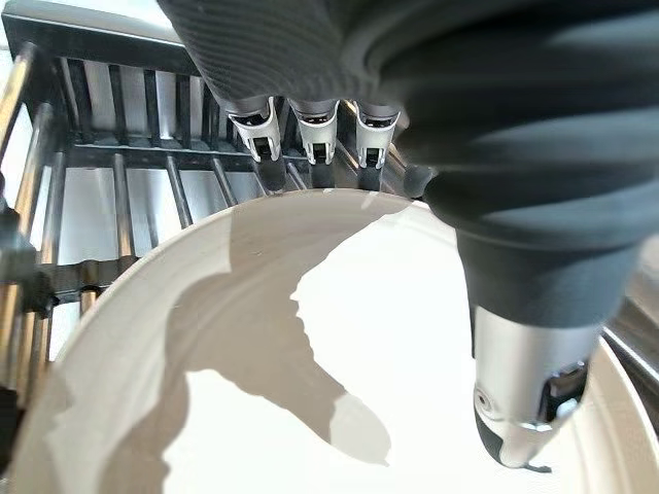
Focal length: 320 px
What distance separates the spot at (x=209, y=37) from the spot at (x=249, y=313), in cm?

10.6 cm.

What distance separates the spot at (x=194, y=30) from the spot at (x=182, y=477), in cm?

12.8 cm.

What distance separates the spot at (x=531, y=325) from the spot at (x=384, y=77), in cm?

5.3 cm.

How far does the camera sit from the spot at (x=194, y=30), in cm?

6.8 cm.

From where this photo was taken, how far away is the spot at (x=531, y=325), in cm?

6.1 cm.

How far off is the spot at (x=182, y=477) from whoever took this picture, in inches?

4.2 in.

